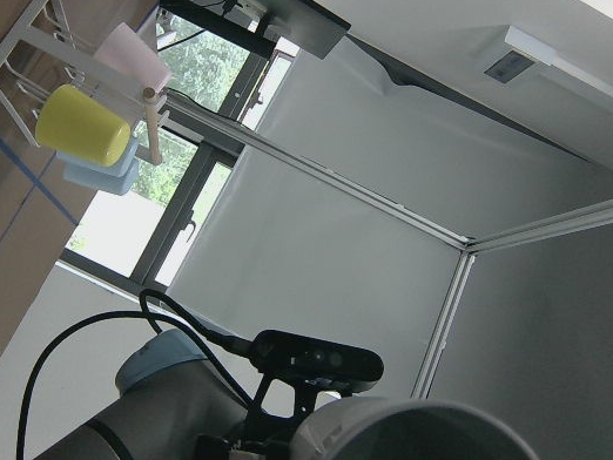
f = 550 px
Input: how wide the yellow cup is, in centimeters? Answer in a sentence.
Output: I'd say 6.5 centimeters.
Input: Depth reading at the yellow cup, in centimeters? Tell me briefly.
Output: Close to 59.3 centimeters.
